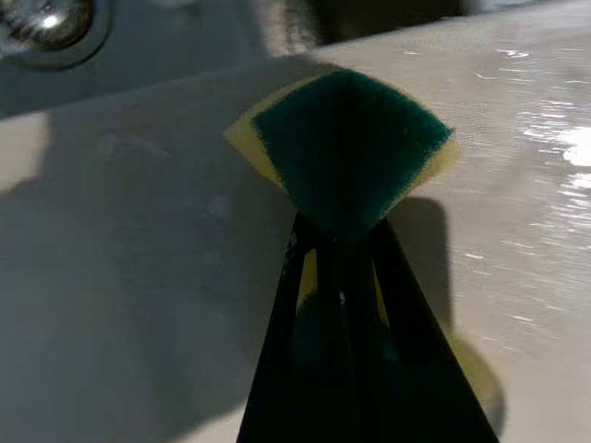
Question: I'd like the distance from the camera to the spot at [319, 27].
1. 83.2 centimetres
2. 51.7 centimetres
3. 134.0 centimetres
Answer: 2

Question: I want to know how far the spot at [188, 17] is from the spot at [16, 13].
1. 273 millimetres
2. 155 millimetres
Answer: 2

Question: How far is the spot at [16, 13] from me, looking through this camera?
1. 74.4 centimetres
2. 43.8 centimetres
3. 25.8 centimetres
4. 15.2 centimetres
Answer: 2

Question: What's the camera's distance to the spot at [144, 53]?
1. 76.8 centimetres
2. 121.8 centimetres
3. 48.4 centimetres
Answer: 3

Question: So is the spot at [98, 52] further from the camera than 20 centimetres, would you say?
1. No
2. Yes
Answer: 2

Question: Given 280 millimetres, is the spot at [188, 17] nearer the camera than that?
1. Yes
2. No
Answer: 2

